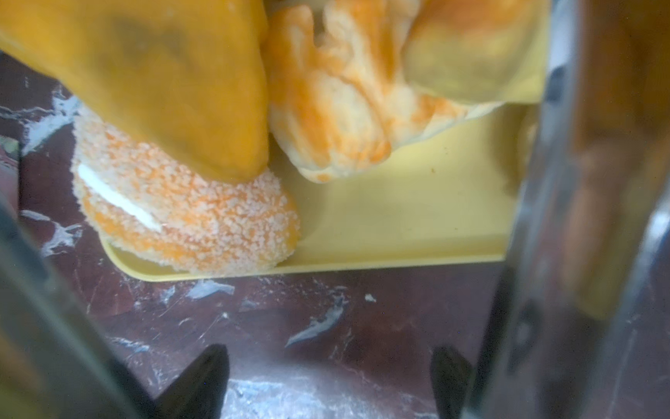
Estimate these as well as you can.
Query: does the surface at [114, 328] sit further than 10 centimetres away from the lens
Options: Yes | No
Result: Yes
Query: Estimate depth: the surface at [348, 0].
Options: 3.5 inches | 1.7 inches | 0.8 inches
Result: 3.5 inches
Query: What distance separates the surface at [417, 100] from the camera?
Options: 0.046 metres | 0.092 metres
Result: 0.092 metres
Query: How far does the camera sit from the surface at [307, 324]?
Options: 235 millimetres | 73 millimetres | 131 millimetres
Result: 131 millimetres
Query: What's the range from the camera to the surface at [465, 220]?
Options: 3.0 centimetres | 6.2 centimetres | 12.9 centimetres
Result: 12.9 centimetres
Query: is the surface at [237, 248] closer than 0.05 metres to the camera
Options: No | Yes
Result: No
